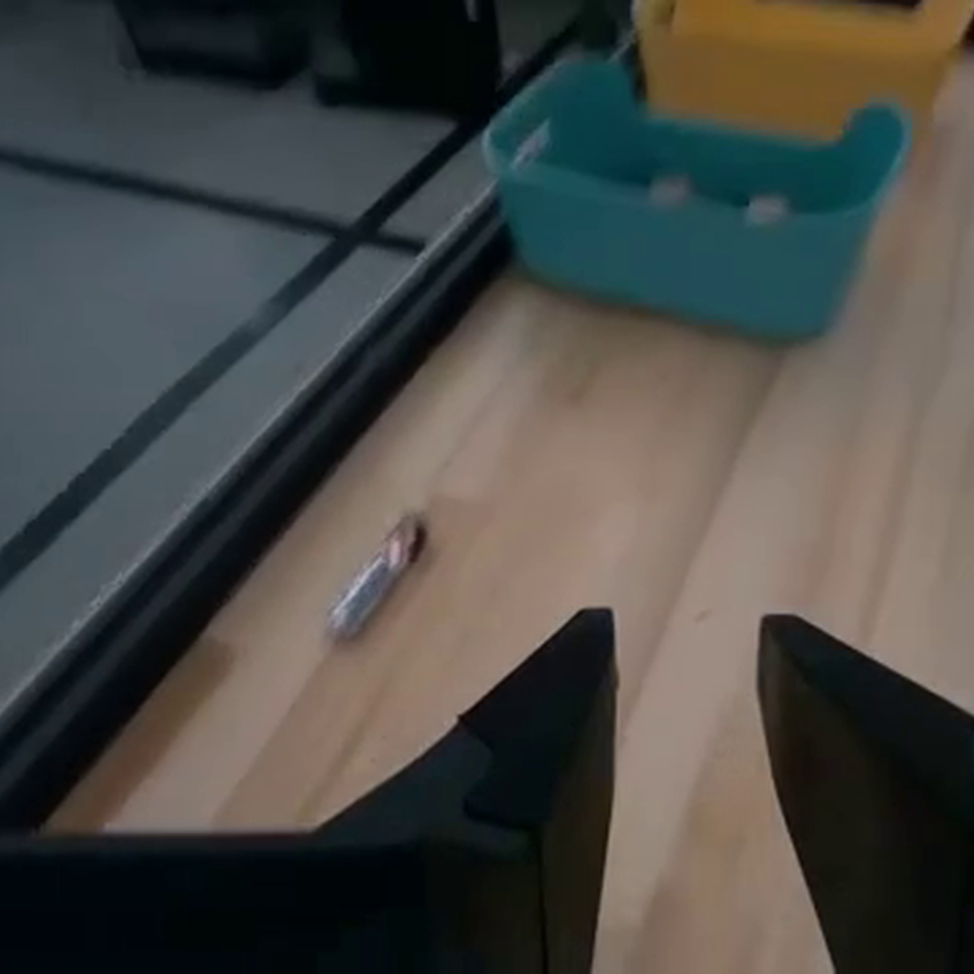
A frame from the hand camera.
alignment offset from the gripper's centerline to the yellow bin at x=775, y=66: right 0.066 m / up 0.104 m
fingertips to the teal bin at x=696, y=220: 0.230 m
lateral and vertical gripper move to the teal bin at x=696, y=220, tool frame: right 0.021 m / up 0.042 m
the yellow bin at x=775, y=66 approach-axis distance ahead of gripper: 0.342 m
